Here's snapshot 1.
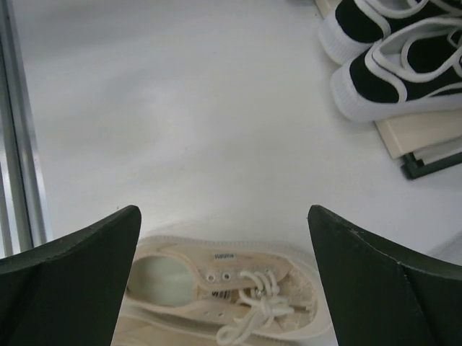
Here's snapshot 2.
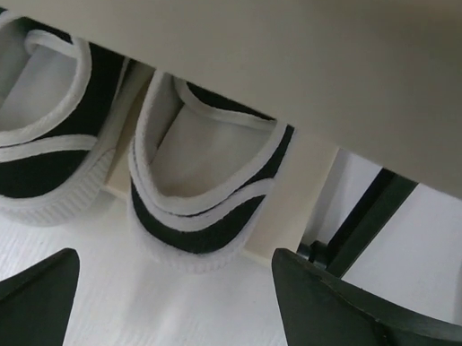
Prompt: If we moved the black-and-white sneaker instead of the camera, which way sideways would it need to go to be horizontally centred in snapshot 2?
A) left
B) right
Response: B

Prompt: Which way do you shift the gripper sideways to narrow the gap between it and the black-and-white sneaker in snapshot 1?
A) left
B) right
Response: B

